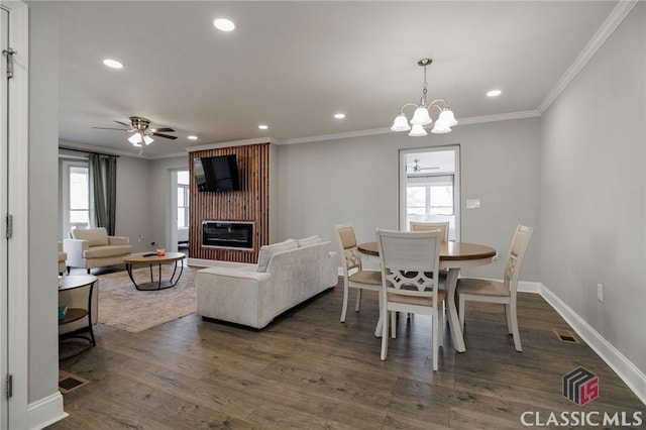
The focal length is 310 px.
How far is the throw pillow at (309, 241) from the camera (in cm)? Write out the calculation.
Endpoints: (297, 244), (321, 238)
Physical size ≈ 32.2 cm
Size in pixels = √((321 − 297)² + (244 − 238)²) = 25 px
Depth = focal length × physical size ÷ size in pixels = 310 × 32.2 ÷ 25 = 399.3 cm
